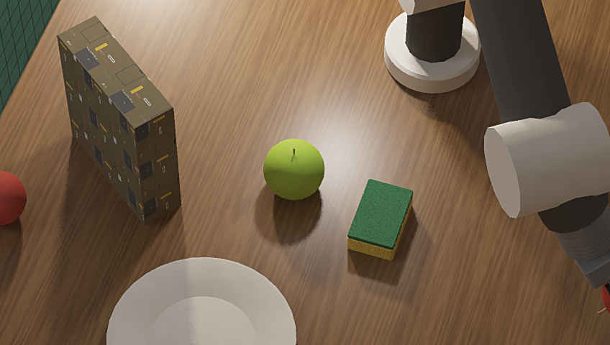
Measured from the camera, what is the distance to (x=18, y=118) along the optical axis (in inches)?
99.24

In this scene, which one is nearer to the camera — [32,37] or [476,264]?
[476,264]

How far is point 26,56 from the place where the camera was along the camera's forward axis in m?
3.285

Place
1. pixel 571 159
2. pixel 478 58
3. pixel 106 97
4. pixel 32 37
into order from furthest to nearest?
pixel 32 37
pixel 478 58
pixel 106 97
pixel 571 159

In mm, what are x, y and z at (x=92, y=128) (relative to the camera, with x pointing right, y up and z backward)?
(-264, 55, -2408)

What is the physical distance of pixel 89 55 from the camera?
232.1 cm

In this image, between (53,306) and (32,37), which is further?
(32,37)

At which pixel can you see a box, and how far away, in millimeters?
[121, 119], 2284 millimeters

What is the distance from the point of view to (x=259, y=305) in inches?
92.43

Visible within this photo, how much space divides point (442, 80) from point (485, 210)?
0.192 meters

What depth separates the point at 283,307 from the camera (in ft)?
7.676

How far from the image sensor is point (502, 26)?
2013 mm

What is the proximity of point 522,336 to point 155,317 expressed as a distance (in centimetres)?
44.3

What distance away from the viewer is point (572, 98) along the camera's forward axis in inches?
100.24

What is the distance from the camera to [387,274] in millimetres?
2387

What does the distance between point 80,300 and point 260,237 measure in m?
0.237

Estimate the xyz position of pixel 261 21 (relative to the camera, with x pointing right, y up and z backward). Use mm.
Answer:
(-59, 204, -2618)

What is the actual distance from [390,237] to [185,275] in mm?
255
